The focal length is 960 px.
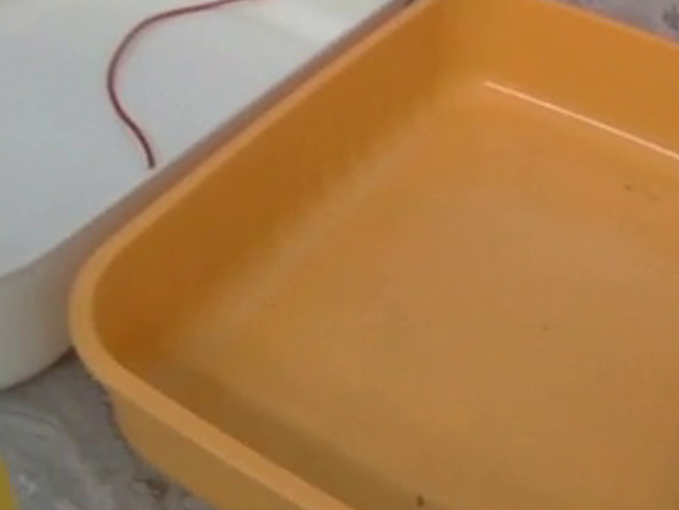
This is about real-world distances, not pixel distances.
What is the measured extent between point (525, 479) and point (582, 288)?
114 millimetres

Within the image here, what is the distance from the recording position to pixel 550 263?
478mm

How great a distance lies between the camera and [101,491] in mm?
386

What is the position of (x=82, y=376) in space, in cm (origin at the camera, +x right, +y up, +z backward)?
(-10.6, -4.9, -42.4)

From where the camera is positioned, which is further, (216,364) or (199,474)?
(216,364)

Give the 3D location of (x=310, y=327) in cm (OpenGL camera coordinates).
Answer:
(-1.2, -3.1, -44.1)

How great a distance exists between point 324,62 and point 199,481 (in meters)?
0.218

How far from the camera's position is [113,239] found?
0.377m

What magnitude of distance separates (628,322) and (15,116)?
0.346 m

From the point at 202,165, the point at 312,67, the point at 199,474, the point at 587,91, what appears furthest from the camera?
the point at 587,91

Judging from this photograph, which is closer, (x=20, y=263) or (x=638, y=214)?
(x=20, y=263)

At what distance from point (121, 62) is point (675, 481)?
1.288ft

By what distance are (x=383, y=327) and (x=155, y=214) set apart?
117 mm

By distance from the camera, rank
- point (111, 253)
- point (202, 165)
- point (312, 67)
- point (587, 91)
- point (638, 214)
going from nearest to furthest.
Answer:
point (111, 253) → point (202, 165) → point (312, 67) → point (638, 214) → point (587, 91)

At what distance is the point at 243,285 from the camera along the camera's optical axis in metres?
0.447

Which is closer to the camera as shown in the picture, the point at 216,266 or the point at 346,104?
the point at 216,266

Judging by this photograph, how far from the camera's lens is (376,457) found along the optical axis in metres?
0.395

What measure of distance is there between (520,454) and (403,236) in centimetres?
13.3

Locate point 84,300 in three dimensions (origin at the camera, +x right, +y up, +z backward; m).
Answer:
(-0.089, -0.015, -0.356)

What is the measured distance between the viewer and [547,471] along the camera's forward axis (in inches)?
15.46

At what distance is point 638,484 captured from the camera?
1.279 feet

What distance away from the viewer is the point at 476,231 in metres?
0.492

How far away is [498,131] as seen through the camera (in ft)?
1.813
